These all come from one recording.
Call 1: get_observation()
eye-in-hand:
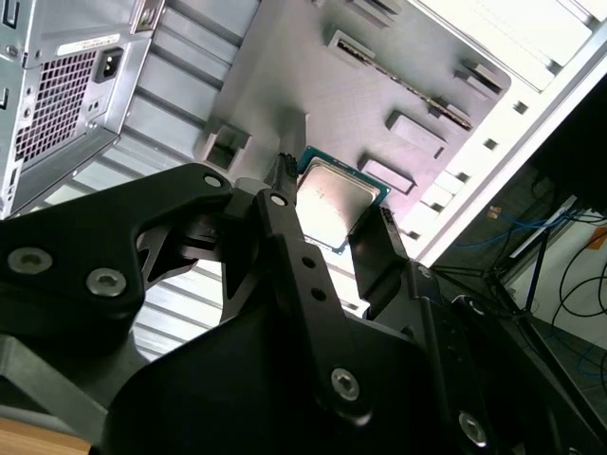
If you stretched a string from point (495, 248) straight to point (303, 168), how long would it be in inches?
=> 59.6 inches
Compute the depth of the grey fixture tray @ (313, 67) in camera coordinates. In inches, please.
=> 12.4 inches
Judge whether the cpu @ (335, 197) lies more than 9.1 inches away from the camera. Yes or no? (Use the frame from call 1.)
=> no
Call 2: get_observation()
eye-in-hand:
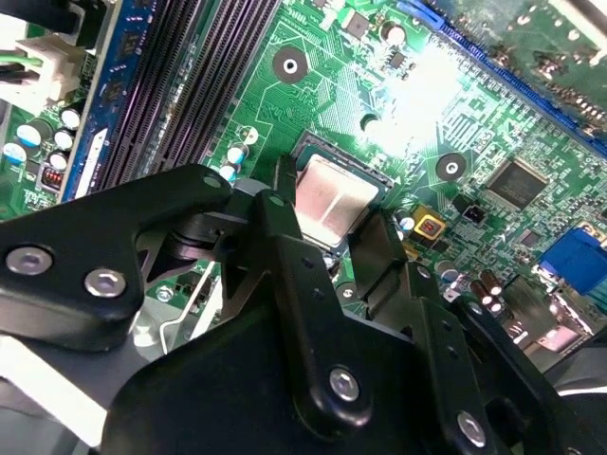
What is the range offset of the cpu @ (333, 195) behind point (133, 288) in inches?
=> 3.3 inches
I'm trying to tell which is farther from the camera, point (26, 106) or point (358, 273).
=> point (358, 273)
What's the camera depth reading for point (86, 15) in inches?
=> 4.0 inches
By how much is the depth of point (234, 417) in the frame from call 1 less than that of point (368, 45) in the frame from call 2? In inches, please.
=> 2.8 inches
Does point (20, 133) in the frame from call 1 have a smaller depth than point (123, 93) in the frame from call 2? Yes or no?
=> no
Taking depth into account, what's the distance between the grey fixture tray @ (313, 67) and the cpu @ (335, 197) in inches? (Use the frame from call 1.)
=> 8.1 inches
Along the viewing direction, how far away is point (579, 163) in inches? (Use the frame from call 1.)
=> 42.7 inches
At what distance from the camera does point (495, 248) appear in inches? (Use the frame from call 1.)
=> 57.2 inches
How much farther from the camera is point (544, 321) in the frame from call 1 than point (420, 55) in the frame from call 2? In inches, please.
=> 53.4 inches
